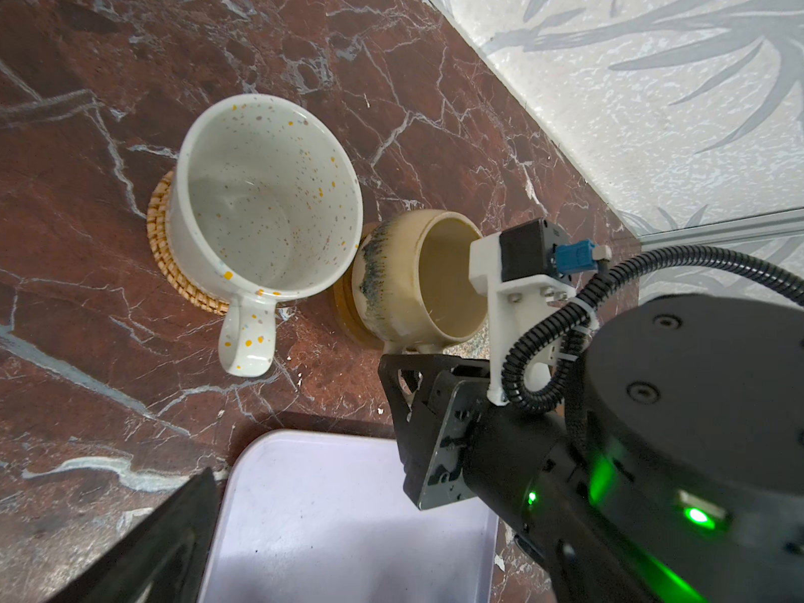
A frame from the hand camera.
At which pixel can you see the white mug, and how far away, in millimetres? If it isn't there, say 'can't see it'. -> (265,198), 240 millimeters
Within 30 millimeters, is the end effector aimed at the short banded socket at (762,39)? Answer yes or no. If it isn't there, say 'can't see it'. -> can't see it
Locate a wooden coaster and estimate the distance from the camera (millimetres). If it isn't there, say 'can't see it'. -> (346,319), 282 millimeters
